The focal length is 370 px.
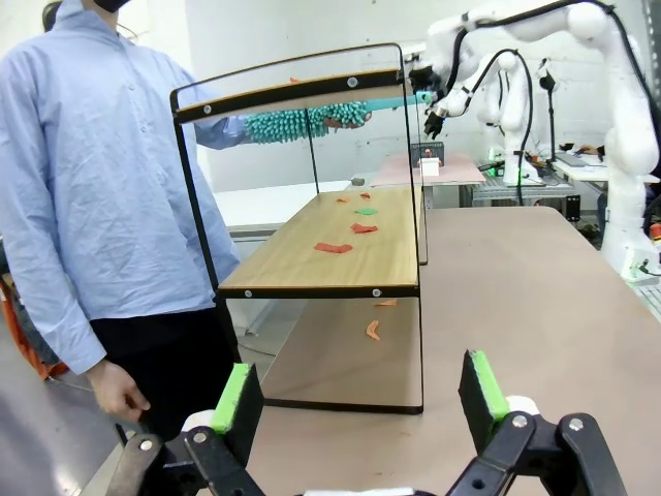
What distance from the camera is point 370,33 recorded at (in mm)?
3037

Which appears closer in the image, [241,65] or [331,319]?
[331,319]

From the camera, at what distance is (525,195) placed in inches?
69.92

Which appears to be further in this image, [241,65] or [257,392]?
[241,65]

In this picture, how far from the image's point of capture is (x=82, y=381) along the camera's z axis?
1845 millimetres

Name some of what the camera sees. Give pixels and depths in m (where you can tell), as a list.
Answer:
- person [94, 186]: 0.457 m
- worktop [516, 280]: 0.614 m
- shelf [328, 271]: 0.370 m
- teal duster [294, 124]

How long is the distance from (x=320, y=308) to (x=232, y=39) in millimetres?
2202

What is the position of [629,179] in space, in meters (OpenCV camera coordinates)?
(0.757, -0.190, 0.718)

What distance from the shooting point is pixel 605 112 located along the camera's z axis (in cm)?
269.5

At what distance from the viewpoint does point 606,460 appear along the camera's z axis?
64mm

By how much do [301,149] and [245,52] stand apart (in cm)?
107.9

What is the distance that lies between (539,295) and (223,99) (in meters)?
0.555

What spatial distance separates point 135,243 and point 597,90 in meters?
3.849

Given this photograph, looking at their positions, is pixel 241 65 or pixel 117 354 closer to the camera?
pixel 117 354

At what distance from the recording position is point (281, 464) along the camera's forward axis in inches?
13.22

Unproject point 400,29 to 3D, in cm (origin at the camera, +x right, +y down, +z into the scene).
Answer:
(63.6, -206.1, 296.7)

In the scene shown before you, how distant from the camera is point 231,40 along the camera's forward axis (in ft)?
6.945

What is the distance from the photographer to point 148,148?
53.2 cm
